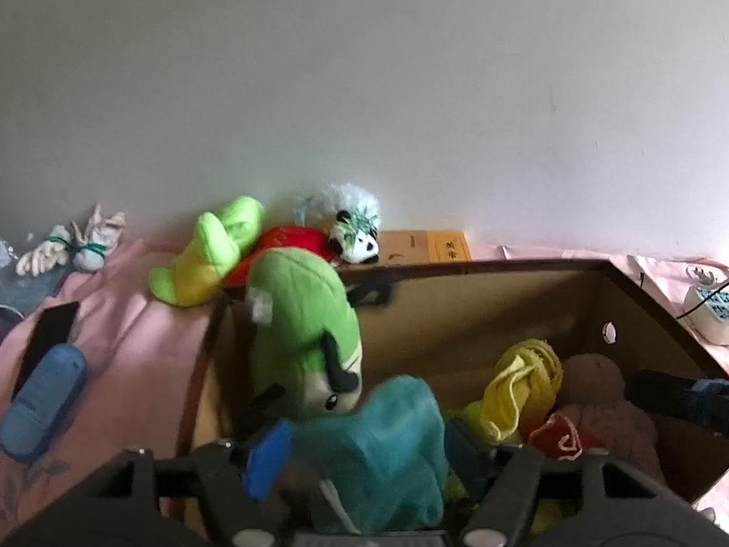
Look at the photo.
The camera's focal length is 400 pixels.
To approach the yellow towel at x=524, y=387, should a gripper at the image's centre head right or left in the picture? right
Which side border of the image, left or right, has more space between it and the yellow towel at x=524, y=387? left
